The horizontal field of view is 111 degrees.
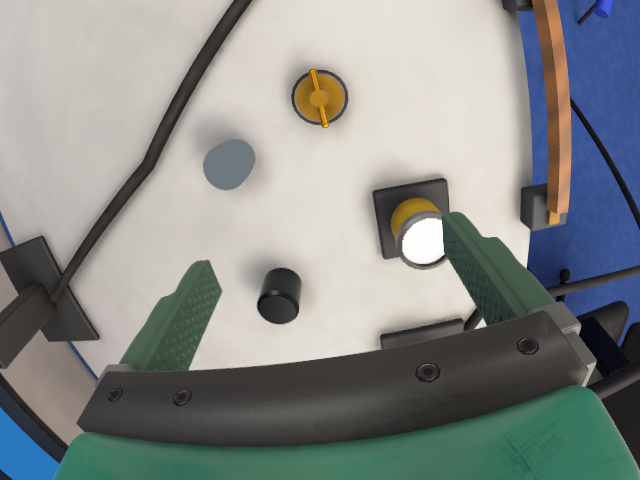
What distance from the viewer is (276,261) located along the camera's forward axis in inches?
16.58

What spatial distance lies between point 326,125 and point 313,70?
0.180 feet

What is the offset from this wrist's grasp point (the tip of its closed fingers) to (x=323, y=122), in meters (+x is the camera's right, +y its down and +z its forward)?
(0.001, -0.119, 0.149)

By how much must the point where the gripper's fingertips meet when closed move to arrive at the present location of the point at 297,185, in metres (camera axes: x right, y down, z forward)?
(-0.028, -0.070, 0.223)

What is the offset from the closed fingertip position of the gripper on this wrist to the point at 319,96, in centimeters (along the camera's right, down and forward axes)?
(-0.3, -14.1, 13.4)

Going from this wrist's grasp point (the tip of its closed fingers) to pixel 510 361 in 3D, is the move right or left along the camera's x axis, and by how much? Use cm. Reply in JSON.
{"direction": "right", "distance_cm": 3.3}

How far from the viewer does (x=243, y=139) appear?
352 millimetres

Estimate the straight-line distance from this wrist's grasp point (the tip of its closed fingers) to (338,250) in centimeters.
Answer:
26.0

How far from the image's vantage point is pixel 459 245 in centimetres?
12.0

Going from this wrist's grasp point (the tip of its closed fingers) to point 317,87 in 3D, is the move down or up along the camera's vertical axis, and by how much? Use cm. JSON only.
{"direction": "up", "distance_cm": 15.0}

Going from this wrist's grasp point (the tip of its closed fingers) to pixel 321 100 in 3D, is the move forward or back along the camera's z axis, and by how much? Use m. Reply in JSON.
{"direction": "forward", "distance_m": 0.136}

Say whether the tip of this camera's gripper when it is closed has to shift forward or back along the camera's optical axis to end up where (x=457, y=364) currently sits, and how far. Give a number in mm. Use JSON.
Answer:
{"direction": "back", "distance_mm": 98}

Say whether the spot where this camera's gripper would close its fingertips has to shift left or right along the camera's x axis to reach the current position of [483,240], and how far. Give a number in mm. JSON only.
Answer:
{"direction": "right", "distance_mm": 58}

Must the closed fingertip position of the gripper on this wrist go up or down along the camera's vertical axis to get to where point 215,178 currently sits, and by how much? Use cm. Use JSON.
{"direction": "up", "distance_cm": 6.5}

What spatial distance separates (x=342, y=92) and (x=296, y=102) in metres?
0.05

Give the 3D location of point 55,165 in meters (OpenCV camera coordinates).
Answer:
(-0.383, -0.108, 0.362)

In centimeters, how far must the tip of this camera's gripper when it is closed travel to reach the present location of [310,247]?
25.9

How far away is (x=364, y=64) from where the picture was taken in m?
0.31

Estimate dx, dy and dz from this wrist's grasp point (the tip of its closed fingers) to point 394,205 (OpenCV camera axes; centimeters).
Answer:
(8.3, -4.7, 21.8)

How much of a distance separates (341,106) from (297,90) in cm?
4.7
